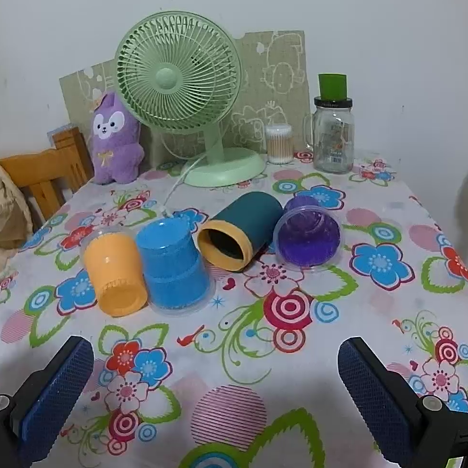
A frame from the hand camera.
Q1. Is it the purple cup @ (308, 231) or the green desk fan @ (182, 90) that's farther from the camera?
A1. the green desk fan

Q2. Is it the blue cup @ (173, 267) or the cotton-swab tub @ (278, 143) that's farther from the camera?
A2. the cotton-swab tub

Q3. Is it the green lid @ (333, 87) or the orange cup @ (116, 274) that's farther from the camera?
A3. the green lid

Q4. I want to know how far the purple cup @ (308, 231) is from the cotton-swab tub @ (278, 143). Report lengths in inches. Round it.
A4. about 12 inches

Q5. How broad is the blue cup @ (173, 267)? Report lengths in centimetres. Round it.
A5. about 6 centimetres

